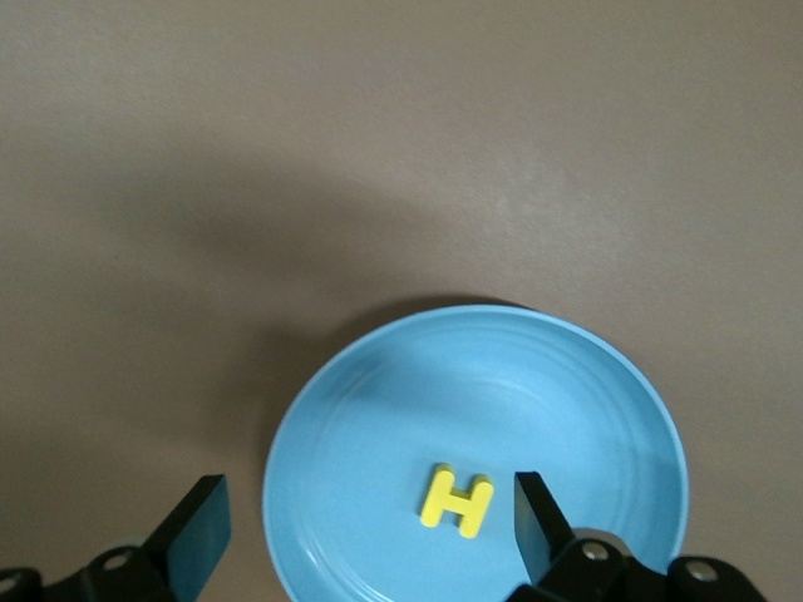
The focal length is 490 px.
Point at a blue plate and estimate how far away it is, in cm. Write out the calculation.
Location: (494, 391)
Edges: (270, 454), (683, 454)
Apparent size = 683 − 270 = 413 px
Actual size ≈ 18.6 cm
Distance from the camera = focal length × actual size ÷ apparent size = 490 × 18.6 ÷ 413 = 22.1 cm
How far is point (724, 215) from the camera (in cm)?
22.6
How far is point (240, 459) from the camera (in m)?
0.246
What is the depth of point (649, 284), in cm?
23.1
